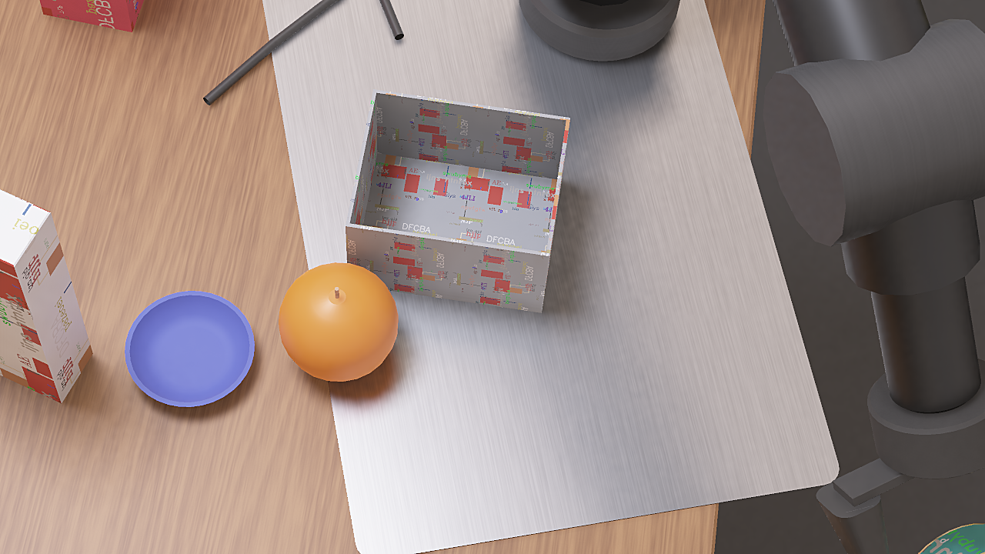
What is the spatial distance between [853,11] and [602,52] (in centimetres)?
44.1

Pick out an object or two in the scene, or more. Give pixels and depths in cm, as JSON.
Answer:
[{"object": "bin", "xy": [457, 197], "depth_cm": 132.9}]

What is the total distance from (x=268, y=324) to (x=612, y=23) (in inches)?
11.86

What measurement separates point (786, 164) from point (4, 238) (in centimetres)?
42.1

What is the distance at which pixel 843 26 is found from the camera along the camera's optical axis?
942 millimetres

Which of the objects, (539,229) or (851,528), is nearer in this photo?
(851,528)

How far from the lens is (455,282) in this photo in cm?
127.7

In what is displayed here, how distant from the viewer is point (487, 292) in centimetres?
128.1

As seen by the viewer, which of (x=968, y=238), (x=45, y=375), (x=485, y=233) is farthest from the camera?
(x=485, y=233)

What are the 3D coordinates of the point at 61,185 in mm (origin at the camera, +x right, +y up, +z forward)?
(-276, 58, 1326)

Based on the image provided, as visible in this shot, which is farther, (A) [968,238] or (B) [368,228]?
(B) [368,228]

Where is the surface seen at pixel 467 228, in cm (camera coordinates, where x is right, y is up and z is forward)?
(-1.6, 3.1, 131.8)

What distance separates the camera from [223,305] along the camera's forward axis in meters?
1.27

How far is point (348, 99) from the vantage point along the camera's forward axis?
53.68 inches

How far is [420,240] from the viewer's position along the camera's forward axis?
4.053 ft

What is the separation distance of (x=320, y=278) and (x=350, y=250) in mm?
38

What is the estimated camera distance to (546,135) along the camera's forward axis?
1293 millimetres

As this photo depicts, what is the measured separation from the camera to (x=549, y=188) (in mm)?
1335
